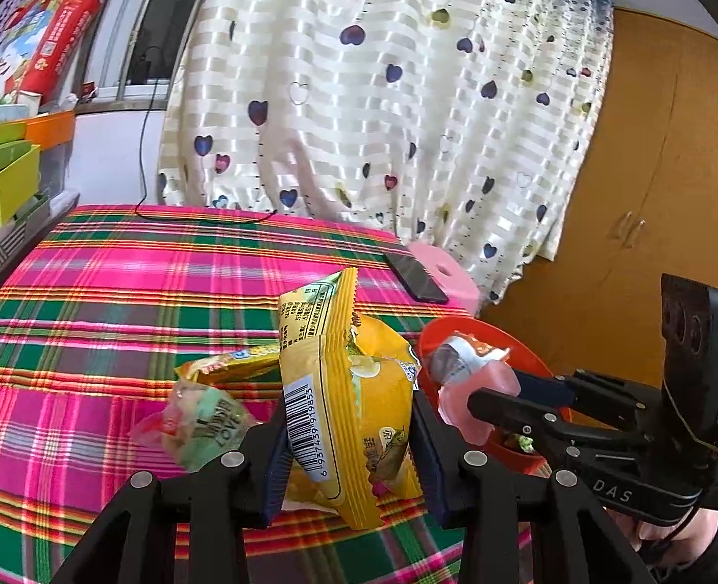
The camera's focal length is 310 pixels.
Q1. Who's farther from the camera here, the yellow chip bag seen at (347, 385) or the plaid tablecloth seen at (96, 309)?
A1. the plaid tablecloth

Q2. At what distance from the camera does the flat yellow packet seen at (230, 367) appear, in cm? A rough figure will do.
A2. 26 cm

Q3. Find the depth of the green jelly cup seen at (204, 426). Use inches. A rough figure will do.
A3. 7 in

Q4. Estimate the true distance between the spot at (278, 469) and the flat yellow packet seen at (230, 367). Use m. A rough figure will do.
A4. 0.21 m

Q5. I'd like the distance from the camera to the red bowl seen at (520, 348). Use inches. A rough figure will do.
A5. 16 in

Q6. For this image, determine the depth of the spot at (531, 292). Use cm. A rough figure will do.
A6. 105 cm

